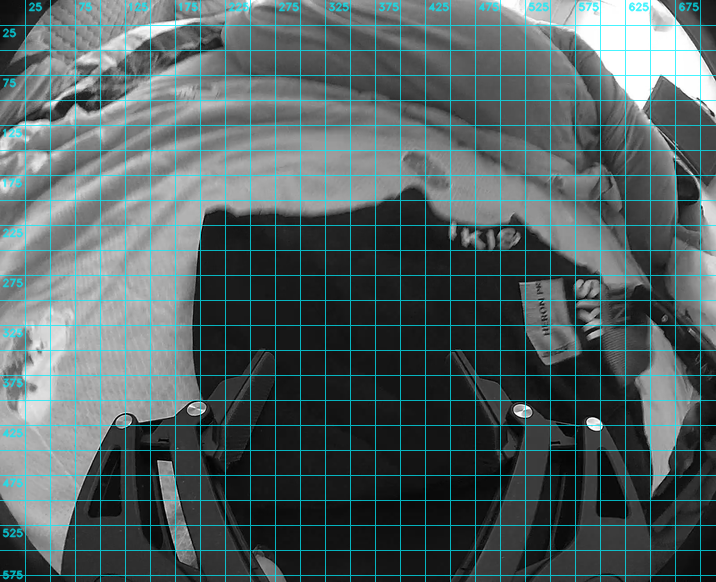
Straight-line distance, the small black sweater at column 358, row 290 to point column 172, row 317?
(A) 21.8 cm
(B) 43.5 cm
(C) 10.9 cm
C
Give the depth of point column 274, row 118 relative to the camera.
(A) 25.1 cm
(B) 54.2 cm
A
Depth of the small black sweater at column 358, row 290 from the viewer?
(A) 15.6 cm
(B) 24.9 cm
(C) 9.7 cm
A
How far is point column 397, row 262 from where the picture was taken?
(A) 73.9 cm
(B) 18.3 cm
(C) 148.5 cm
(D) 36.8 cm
B
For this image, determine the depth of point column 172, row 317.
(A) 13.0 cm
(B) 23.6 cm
A
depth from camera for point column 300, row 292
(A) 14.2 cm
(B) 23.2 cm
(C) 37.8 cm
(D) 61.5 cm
A
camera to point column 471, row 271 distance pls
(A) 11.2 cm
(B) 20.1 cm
B
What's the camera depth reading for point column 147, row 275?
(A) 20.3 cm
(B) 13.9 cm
B
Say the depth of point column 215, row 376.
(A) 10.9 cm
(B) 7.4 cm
A
